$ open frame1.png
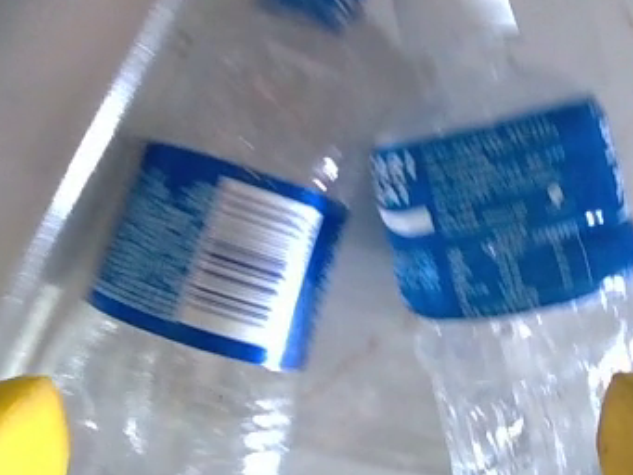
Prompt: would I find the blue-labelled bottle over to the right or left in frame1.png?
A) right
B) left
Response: A) right

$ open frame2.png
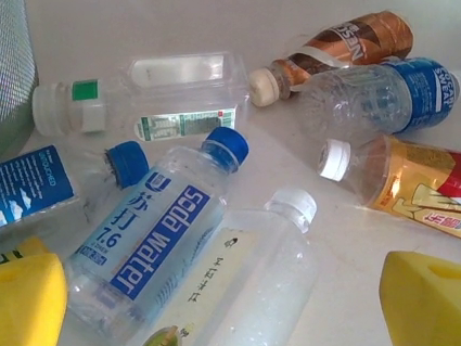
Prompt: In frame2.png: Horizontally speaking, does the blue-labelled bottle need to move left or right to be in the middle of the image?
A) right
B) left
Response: A) right

